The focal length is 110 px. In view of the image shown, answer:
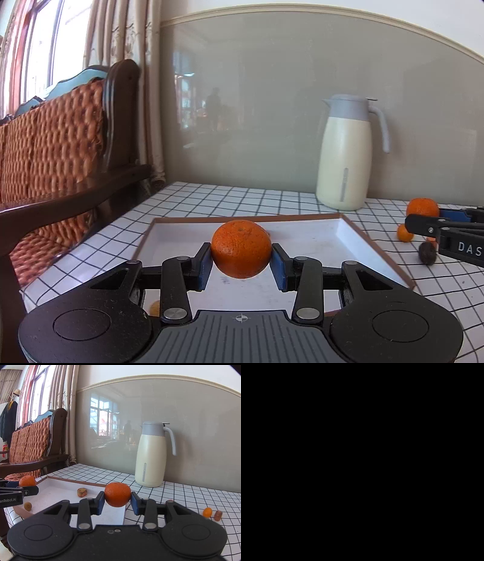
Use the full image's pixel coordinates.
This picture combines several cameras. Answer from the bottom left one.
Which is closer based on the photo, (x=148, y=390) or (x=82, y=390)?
(x=148, y=390)

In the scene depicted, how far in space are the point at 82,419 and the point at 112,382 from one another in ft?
1.06

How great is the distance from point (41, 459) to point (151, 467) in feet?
2.02

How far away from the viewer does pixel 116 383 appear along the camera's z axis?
1.762 feet

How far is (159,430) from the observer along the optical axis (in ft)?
1.32

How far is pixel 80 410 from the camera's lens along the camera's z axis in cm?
70.0

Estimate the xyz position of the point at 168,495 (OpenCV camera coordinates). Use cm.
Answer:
(19.7, 10.8, 39.3)

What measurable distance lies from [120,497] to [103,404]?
656mm

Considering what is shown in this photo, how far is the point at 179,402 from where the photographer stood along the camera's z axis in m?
0.42

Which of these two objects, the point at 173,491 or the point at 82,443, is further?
the point at 82,443

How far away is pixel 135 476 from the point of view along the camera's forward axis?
49.5 cm

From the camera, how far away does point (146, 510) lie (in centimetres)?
7.6

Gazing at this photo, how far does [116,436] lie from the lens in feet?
2.06

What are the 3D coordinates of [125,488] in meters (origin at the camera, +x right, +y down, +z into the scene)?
(0.009, 0.025, 0.129)

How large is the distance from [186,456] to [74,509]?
54.8cm

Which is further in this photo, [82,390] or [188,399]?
[82,390]

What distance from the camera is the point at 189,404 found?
15.77 inches
